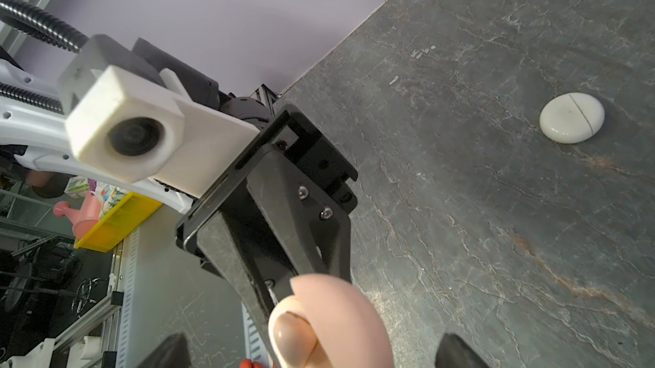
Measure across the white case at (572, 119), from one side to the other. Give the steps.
Physical span ≈ 4.9 cm
Edges: (572, 92), (572, 144)
Span in the image = 144 - 92 = 52 px
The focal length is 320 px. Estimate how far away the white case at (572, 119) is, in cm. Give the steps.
Depth = focal length × physical span / span in the image = 320 × 4.9 / 52 = 30.2 cm
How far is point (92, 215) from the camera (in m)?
0.813
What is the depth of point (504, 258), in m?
0.319
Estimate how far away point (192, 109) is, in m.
0.143
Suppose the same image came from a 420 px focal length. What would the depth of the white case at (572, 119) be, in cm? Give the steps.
Depth = focal length × physical span / span in the image = 420 × 4.9 / 52 = 39.6 cm
